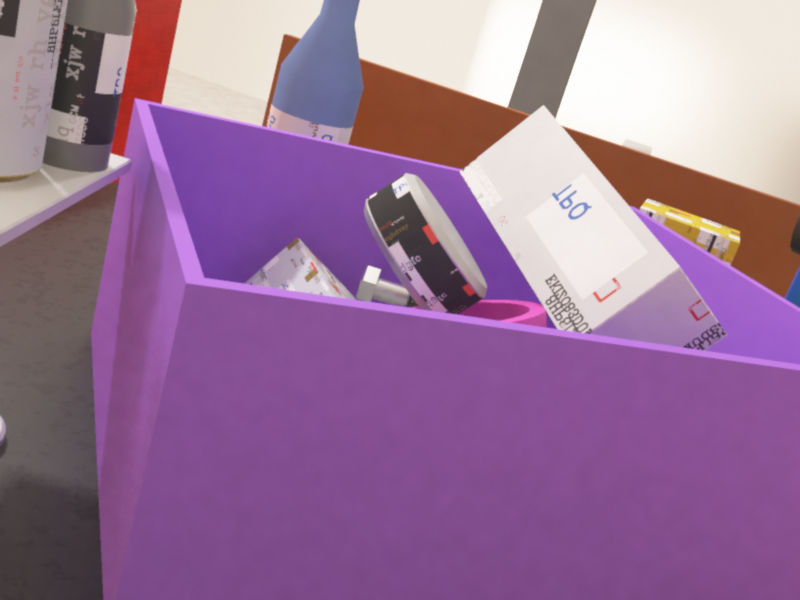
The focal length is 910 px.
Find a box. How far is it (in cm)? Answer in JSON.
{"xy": [584, 242], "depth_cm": 52.0}
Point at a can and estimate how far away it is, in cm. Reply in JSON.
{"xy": [424, 247], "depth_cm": 48.4}
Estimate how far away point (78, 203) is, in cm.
87.8
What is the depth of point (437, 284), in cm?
49.1
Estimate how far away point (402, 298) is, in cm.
63.9
